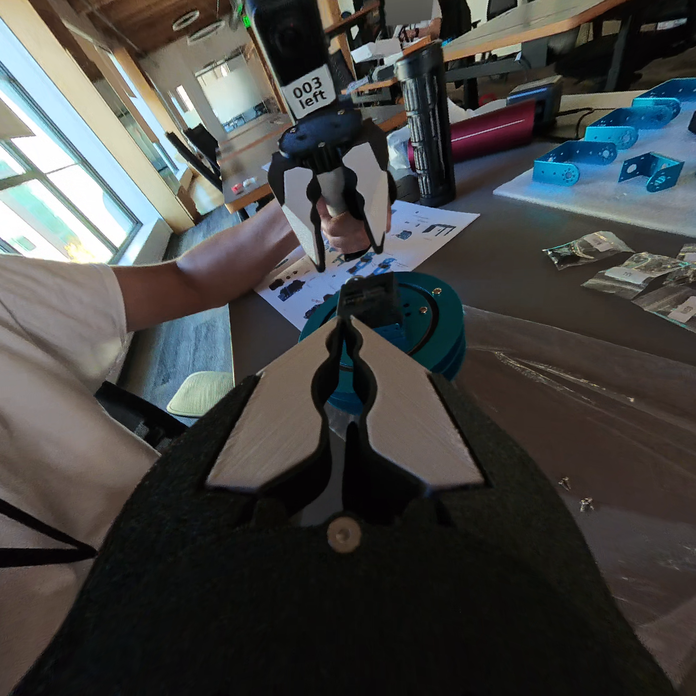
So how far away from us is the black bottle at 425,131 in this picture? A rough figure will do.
0.39m
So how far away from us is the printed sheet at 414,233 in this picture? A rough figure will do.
0.42m
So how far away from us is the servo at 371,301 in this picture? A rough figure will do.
0.18m
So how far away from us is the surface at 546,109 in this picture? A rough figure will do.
0.49m
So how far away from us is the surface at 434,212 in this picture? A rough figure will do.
0.45m
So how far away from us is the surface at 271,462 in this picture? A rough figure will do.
0.07m
